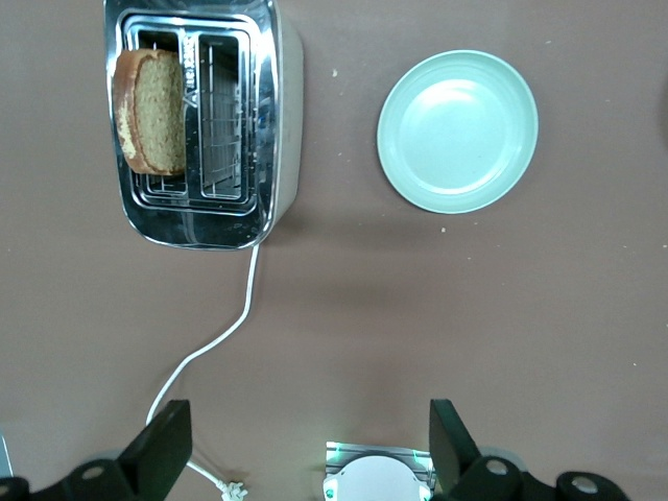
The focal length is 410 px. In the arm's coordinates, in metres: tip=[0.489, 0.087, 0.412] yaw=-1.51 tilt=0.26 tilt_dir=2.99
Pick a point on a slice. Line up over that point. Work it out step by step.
Slice: at (147, 77)
Where the gripper would land: (346, 197)
Offset right in the picture ≈ -0.155 m
Offset up in the picture ≈ 0.142 m
Picture right, in the arm's axes = (cos(yaw), sin(yaw)) = (cos(-1.51), sin(-1.51)) = (0.061, -0.998)
Picture up, in the arm's axes = (-sin(yaw), cos(yaw)) = (0.998, 0.061)
Move = offset right · picture right + offset up · picture up = -0.155 · (0.061, -0.998) + 0.142 · (0.998, 0.061) = (0.132, 0.163) m
Target = tip + move = (0.489, 0.087) + (0.132, 0.163) = (0.621, 0.250) m
Length of the move = √(0.132² + 0.163²) = 0.210 m
Already lined up (within 0.02 m)? 0.210 ≥ 0.02, so no
